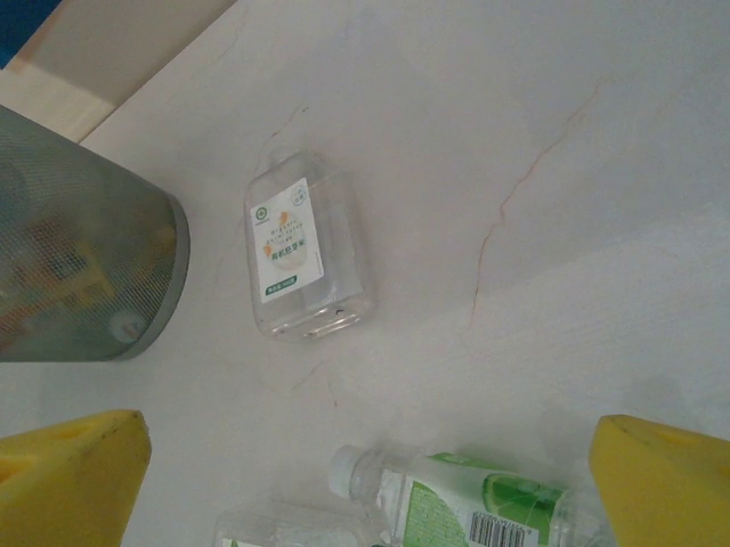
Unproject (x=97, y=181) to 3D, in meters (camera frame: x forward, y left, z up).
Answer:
(0.419, 0.250, 0.087)

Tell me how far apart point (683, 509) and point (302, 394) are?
12.60 inches

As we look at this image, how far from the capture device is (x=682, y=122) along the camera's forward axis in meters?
0.268

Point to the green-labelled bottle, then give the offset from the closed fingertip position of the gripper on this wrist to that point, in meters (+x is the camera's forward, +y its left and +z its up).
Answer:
(479, 501), offset (0.133, -0.058, -0.083)

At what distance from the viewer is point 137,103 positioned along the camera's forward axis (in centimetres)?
62.8

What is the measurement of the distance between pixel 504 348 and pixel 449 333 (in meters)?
0.039

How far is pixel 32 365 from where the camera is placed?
24.17 inches

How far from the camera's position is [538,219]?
300 mm

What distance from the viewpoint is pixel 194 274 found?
476 millimetres

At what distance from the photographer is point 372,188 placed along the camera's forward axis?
14.88 inches

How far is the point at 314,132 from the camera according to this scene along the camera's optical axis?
429mm

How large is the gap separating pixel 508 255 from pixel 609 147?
0.093 m

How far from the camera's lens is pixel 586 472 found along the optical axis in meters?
0.252

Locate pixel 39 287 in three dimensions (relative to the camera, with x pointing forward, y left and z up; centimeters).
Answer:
(37.8, 27.5, -1.2)

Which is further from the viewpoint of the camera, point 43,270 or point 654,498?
point 43,270

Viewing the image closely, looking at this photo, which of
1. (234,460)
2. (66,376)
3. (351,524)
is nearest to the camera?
(351,524)

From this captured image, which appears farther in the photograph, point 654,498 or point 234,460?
point 234,460

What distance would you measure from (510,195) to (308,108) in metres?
0.229

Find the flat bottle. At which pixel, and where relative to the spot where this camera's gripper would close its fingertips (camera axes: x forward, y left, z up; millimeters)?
(302, 260), offset (238, 46, 43)
